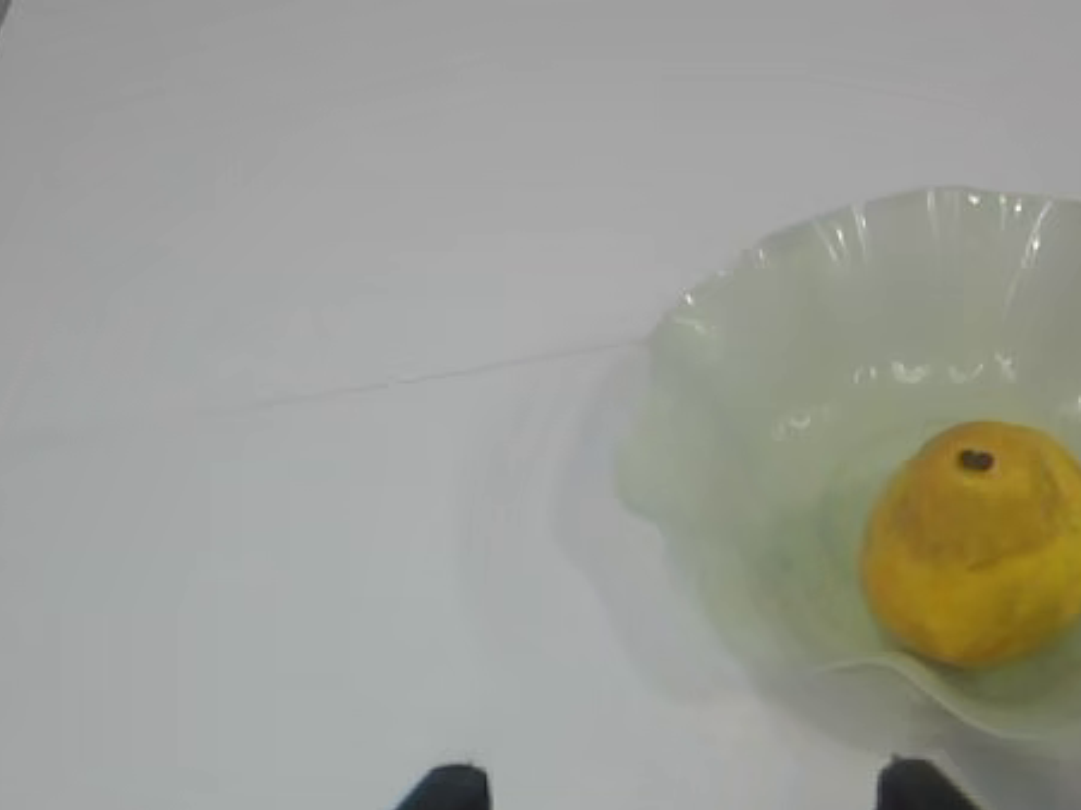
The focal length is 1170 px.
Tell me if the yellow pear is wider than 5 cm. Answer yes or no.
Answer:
yes
